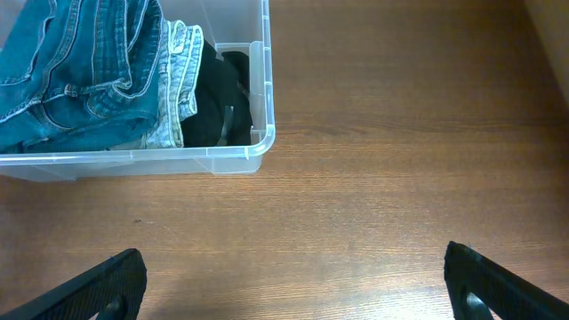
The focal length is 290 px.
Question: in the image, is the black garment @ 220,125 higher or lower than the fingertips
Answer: Higher.

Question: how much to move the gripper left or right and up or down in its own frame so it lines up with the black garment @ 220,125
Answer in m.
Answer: Left by 0.084 metres / down by 0.048 metres.

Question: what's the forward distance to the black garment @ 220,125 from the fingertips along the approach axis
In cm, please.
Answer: About 29.4 centimetres.

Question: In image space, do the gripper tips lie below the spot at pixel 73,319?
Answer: No.

